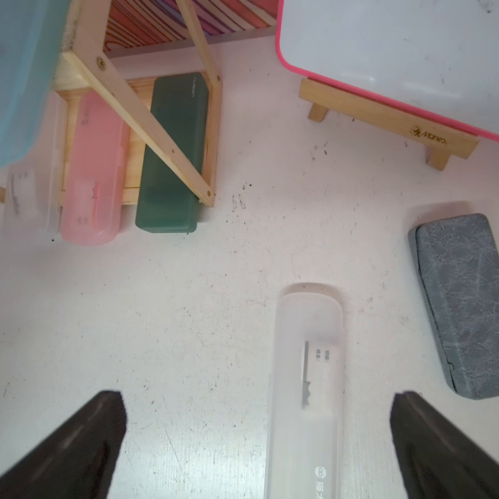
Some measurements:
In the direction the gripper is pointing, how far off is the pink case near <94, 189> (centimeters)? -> ~29.5 cm
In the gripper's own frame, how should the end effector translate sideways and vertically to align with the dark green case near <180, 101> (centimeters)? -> left: 10.8 cm, up: 8.6 cm
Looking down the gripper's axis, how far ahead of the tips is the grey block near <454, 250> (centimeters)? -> ~18.9 cm
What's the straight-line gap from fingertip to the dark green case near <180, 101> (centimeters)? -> ~36.3 cm
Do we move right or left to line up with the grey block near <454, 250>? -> right
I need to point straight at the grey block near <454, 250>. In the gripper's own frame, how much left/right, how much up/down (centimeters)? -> right: 19.1 cm, down: 3.8 cm
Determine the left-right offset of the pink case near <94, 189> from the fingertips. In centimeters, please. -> left: 22.2 cm
